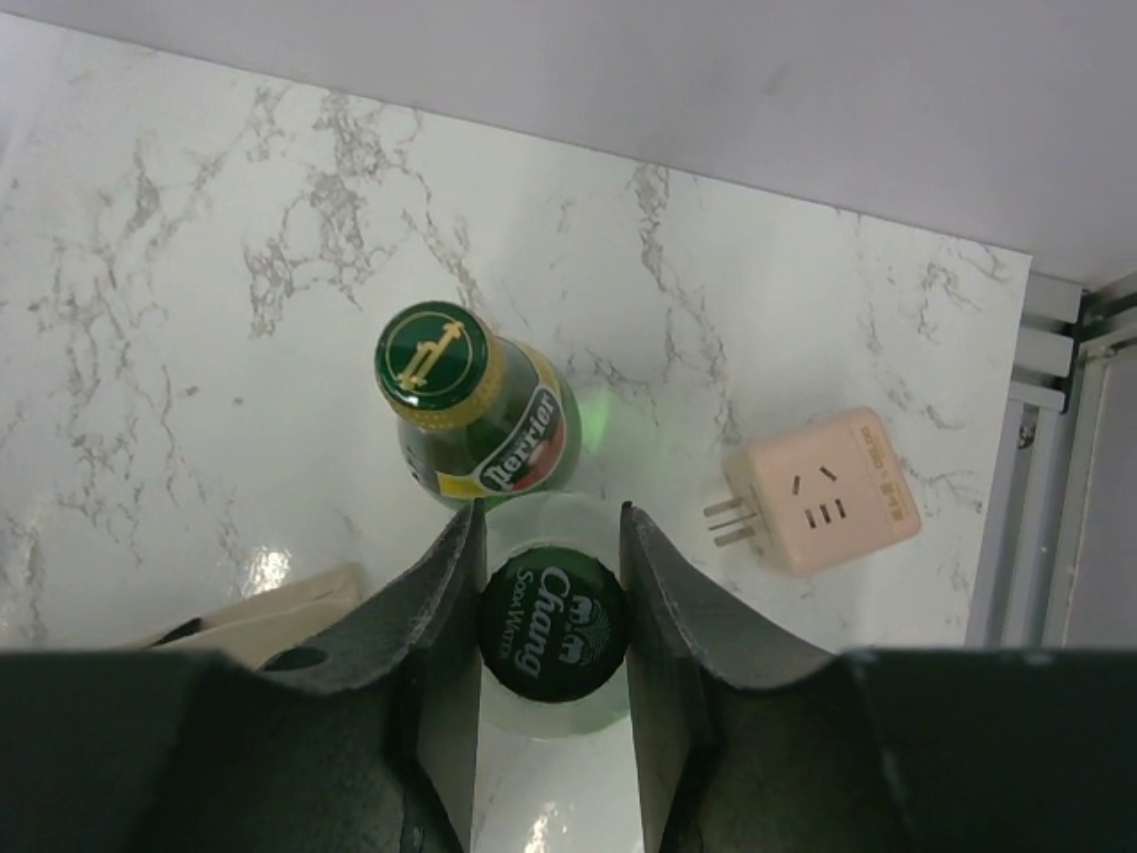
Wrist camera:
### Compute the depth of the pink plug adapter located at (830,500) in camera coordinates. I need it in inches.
It's 10.8 in away.

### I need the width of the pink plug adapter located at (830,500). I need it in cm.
I'd estimate 5.4 cm.

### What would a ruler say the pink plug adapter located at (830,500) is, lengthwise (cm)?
Looks like 8.9 cm.

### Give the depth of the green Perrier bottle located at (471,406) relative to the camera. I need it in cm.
It's 15.5 cm away.

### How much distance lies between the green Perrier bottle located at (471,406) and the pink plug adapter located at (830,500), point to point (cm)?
The distance is about 17.6 cm.

